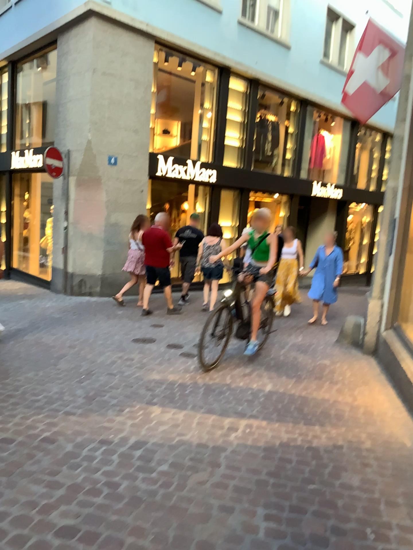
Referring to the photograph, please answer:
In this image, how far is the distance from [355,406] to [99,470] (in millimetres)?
2365

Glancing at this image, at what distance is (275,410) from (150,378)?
122 centimetres

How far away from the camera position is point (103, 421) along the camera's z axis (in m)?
3.21

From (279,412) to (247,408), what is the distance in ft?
0.85

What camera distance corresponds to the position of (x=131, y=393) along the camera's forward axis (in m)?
3.82

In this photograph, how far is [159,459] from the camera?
2717 mm

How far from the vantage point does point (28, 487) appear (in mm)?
2312

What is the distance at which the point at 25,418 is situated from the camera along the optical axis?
3129mm

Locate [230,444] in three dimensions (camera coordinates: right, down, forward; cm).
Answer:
(16, 116, 301)

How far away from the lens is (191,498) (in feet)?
7.66

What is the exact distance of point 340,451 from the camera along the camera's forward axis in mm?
3035

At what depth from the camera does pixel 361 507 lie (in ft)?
7.79

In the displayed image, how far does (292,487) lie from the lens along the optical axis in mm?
2521

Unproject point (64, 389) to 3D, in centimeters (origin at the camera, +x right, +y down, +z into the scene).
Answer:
(-116, 99, 376)

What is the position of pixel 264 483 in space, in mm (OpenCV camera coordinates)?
(328, 1194, 2545)
